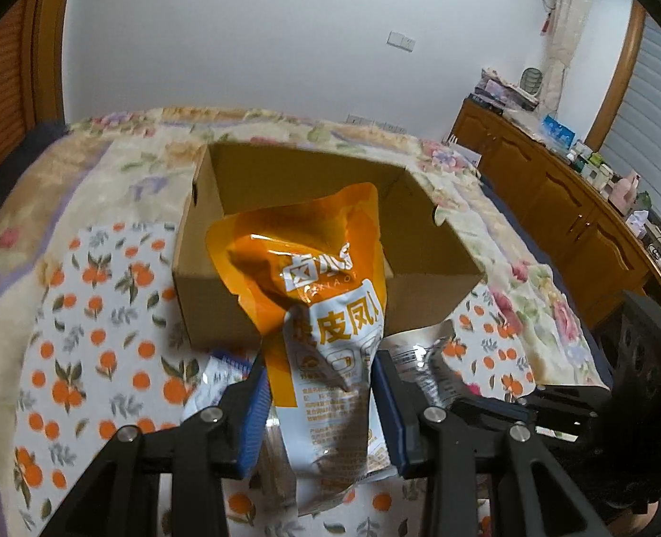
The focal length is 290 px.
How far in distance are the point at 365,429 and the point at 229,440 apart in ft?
0.203

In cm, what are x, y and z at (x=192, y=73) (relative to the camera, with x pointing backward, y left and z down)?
(-120.4, 74.2, -107.9)

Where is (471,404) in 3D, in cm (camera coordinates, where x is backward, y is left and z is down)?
(-15.4, -9.0, 8.4)

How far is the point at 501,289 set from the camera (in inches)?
21.26

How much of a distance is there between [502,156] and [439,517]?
6.026 feet

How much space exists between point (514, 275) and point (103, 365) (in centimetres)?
75.3

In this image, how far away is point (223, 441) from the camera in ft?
0.220

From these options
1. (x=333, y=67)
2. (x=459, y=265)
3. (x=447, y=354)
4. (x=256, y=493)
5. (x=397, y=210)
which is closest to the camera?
(x=256, y=493)

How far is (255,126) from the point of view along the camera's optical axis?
768mm

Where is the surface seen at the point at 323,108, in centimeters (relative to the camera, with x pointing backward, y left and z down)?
(-157.8, 3.8, -97.2)

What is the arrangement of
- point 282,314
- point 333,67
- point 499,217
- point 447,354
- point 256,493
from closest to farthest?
point 282,314 → point 256,493 → point 447,354 → point 499,217 → point 333,67

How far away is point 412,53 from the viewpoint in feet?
4.500

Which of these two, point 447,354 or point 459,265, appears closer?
point 459,265

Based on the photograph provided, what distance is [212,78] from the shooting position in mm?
1263

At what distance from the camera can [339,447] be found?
107 mm

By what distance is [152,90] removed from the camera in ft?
3.884

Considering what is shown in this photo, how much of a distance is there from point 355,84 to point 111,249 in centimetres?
165.2

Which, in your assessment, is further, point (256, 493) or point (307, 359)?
point (256, 493)

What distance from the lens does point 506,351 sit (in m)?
0.399

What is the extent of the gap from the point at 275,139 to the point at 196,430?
0.811m

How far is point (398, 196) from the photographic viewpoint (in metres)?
0.450

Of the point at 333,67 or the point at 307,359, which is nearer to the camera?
the point at 307,359

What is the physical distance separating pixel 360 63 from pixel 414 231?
4.973ft
